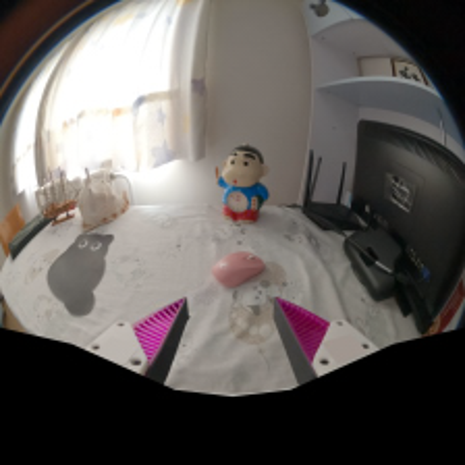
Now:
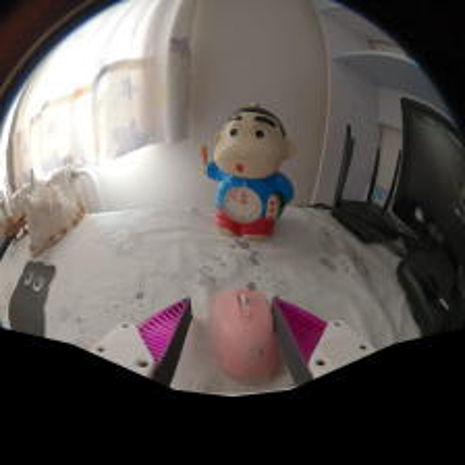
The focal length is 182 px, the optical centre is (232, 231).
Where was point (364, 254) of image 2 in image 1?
[319, 235]
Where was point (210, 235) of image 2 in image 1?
[219, 219]
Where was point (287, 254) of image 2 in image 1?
[263, 230]
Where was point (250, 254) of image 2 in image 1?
[240, 229]
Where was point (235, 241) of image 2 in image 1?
[233, 223]
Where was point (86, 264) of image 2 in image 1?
[139, 233]
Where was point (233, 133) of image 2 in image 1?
[232, 163]
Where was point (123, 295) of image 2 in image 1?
[168, 246]
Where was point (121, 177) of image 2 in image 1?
[152, 182]
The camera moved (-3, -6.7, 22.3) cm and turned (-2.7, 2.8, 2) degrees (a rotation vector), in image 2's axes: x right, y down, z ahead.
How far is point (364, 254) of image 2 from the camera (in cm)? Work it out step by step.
Match in image 1: (319, 235)
Lens distortion: too large to triangulate
Depth ≈ 29.8 cm
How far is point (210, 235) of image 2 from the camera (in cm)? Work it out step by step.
Match in image 1: (219, 219)
Lens distortion: small
Without the rotation = (219, 219) rotated by (2.7, -2.8, -2) degrees = (209, 211)
Disparity in y = 211 − 235 = -24 px
Pixels from centre = 211 − 231 = -20 px
Depth = (focal length × move down − pixels from centre × move ahead) ÷ disparity = (182 × (-6.7) − (-20) × 22.3) ÷ (-24) = (-1219.4 − (-446)) ÷ (-24) = -773.4 ÷ (-24) = 32.2 cm
